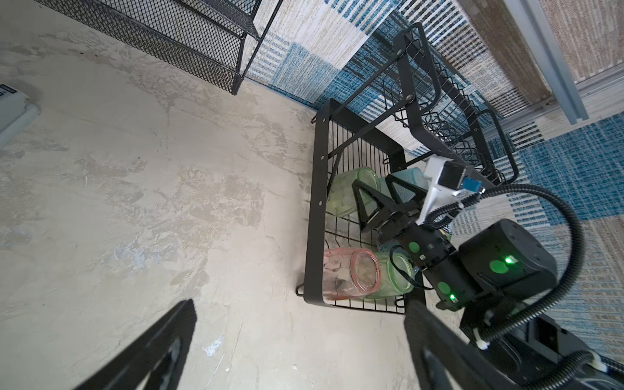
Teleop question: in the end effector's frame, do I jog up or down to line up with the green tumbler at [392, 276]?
down
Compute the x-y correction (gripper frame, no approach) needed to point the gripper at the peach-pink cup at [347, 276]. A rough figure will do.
3 inches right and 7 inches down
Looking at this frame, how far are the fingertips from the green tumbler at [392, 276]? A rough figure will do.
13 inches
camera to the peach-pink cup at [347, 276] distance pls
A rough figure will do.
13 inches
